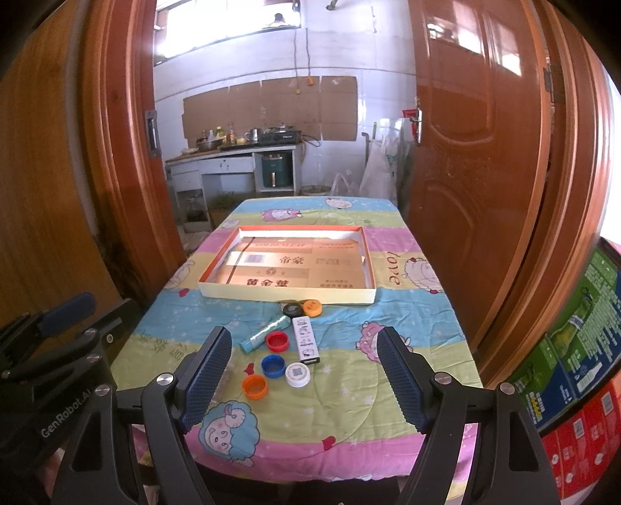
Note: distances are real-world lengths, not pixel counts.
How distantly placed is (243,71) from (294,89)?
571 millimetres

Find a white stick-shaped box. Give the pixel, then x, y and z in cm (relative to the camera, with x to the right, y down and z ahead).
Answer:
(306, 341), at (0.0, 10.0, 30.8)

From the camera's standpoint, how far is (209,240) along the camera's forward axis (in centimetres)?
58.4

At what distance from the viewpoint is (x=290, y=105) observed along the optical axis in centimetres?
189.1

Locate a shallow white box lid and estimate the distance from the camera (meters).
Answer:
(217,289), 0.390 meters

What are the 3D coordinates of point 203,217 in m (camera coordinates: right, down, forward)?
(-1.000, -0.471, 2.143)

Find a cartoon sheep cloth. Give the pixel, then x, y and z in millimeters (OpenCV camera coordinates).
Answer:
[349, 407], at (49, 160, 234)

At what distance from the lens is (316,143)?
2.048 metres

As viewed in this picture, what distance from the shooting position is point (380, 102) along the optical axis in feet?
5.852

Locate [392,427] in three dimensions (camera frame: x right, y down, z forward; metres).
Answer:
(0.095, 0.177, 0.207)

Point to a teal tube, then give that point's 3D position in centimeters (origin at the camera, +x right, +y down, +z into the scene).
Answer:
(264, 333), at (-5.9, 9.5, 32.3)

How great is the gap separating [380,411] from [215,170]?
2.033 meters

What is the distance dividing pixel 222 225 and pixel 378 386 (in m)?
0.599

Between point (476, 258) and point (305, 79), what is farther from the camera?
point (305, 79)

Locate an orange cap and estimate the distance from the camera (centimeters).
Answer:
(312, 307), 36.0 centimeters

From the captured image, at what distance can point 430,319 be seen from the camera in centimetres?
33.9

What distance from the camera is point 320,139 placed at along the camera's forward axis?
6.709 ft

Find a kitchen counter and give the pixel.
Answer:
(232, 152)

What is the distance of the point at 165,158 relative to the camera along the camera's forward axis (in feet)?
7.317

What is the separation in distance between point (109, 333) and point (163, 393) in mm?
70

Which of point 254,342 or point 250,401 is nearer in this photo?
point 250,401

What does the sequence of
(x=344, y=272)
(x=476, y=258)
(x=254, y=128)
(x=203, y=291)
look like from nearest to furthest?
1. (x=203, y=291)
2. (x=344, y=272)
3. (x=476, y=258)
4. (x=254, y=128)

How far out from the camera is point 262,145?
1683 millimetres
